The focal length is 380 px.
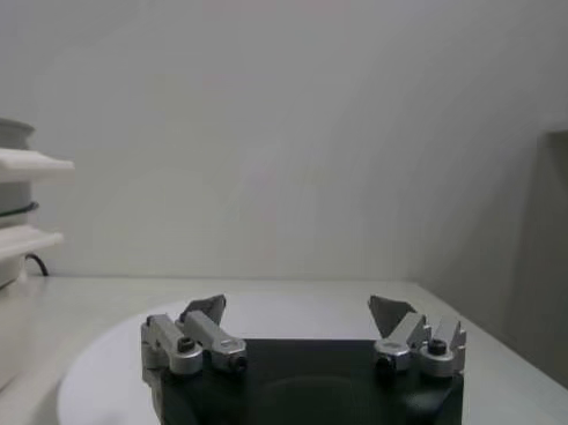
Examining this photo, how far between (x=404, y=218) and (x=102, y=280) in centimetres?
51.6

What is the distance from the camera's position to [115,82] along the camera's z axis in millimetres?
591

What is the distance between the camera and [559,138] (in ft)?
2.187

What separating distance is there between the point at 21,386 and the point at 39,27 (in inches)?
20.58

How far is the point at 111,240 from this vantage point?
62.1cm

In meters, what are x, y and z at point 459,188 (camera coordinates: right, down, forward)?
(0.307, -0.041, 0.662)

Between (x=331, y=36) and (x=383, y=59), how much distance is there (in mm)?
93

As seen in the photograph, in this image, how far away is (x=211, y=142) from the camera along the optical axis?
61.4 cm

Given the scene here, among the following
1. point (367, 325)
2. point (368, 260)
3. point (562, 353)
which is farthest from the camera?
point (562, 353)

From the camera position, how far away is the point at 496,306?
0.699 m

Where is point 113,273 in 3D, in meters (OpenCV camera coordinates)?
(-0.284, 0.101, 0.628)

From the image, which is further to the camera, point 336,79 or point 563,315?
point 563,315

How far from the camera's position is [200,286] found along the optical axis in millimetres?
593

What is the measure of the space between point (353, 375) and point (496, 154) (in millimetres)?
644

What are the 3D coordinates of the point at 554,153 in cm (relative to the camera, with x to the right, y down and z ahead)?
(48.0, -10.5, 67.0)

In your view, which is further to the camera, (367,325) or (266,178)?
(266,178)

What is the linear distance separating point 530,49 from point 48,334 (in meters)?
0.828

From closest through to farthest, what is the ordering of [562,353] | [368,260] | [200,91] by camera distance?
[200,91] → [368,260] → [562,353]

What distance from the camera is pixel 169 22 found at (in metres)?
0.586

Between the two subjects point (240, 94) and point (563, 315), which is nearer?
point (240, 94)

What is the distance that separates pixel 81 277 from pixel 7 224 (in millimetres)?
366

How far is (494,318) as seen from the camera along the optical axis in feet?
2.303

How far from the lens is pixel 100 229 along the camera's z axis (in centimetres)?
61.7
